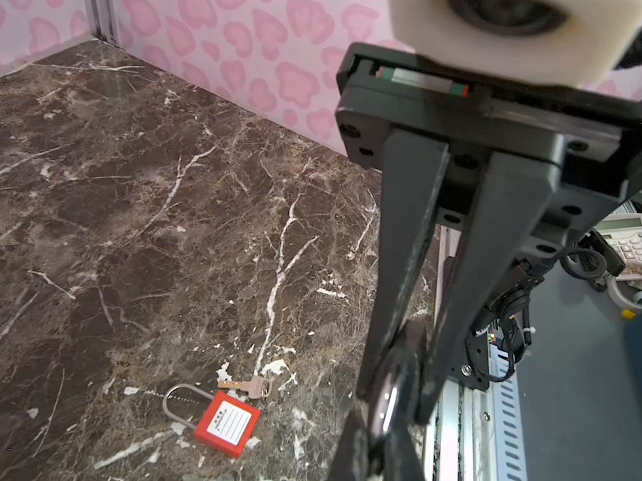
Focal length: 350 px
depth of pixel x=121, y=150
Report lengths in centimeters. About 54.6 centimeters
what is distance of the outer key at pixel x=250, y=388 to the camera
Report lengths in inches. About 15.1 inches
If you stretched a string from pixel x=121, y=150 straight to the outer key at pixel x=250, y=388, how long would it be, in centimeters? About 37.2 centimeters
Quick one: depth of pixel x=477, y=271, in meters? About 0.099 meters
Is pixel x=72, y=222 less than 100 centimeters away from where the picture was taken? Yes
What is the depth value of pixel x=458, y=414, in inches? About 16.4 inches
